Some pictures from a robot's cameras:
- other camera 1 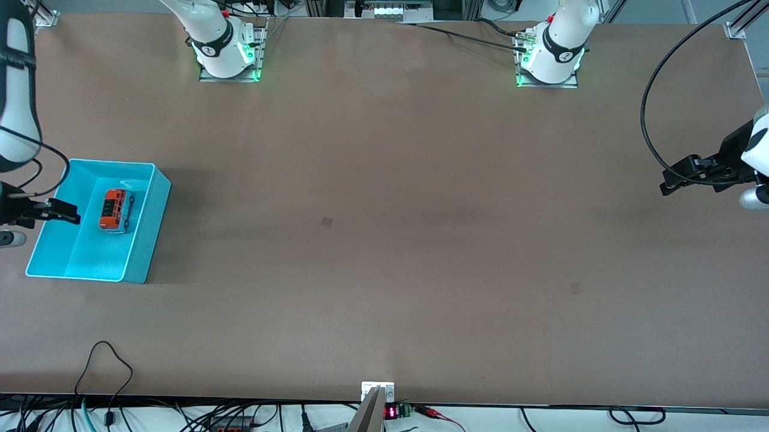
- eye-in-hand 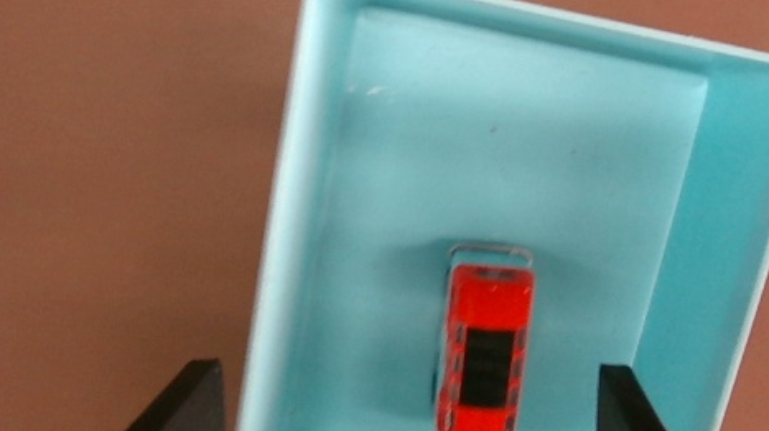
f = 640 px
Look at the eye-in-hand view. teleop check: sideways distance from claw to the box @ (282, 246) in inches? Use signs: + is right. -3.0
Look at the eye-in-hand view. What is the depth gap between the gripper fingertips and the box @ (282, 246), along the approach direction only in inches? 6.3
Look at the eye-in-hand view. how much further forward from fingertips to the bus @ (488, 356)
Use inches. 7.3
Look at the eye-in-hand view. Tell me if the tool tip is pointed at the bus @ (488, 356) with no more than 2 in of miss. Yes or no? no
